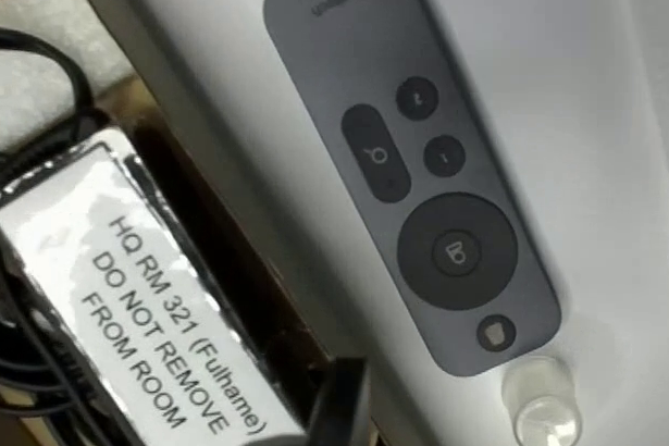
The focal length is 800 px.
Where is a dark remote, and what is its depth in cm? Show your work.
Location: (352, 29)
Edge pixels: (349, 191), (481, 125)
Size in the image = sqrt((481 - 349)^2 + (191 - 125)^2) = 148 px
True size ≈ 4.7 cm
Depth = focal length * true size / size in the image = 800 * 4.7 / 148 = 25.4 cm
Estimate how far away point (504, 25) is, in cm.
24.4
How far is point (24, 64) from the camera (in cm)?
23.8
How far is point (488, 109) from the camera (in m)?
0.251
